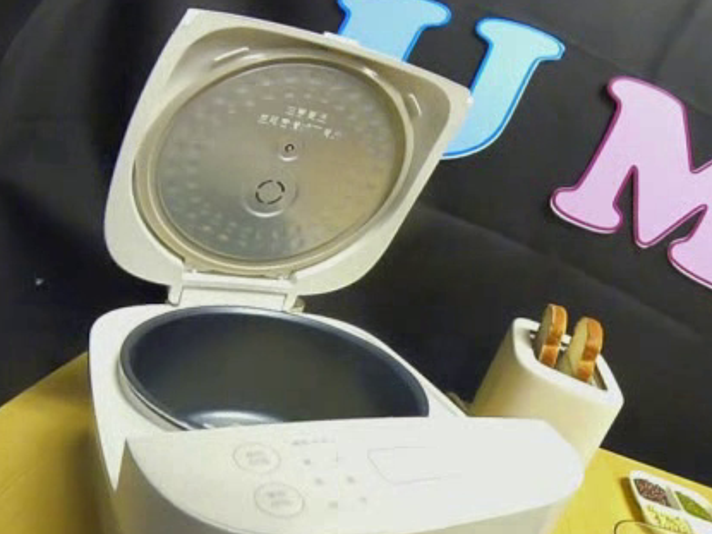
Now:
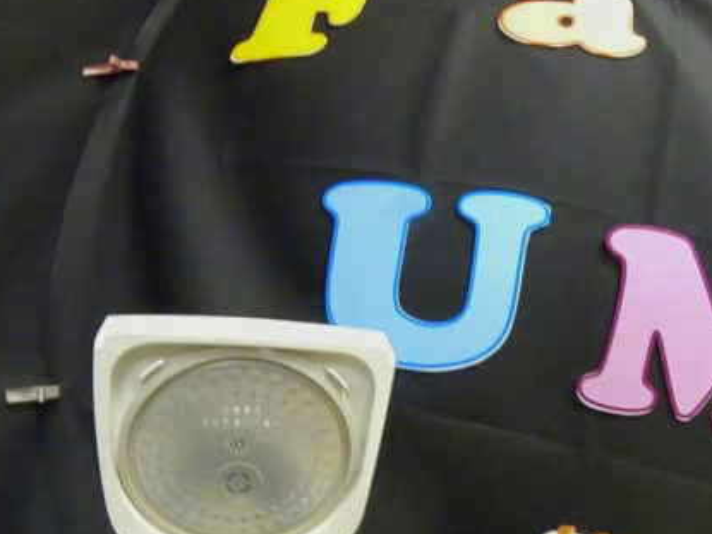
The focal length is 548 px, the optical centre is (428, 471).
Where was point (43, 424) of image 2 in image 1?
out of view
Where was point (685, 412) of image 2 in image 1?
[644, 240]
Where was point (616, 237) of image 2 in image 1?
[618, 84]
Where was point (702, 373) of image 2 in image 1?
[667, 211]
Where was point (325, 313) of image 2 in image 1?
hidden
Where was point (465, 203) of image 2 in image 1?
[484, 25]
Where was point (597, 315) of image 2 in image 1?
[584, 143]
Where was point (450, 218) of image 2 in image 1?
[465, 34]
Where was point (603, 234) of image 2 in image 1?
[606, 79]
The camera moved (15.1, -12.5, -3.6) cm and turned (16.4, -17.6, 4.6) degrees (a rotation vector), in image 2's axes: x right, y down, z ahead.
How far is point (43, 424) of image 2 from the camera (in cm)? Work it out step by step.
Same point in image 1: out of view, so can't triangulate
Depth ≈ 79.1 cm
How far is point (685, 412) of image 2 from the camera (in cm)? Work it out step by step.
Same point in image 1: (644, 240)
Lens distortion: too large to triangulate
Depth ≈ 68.9 cm
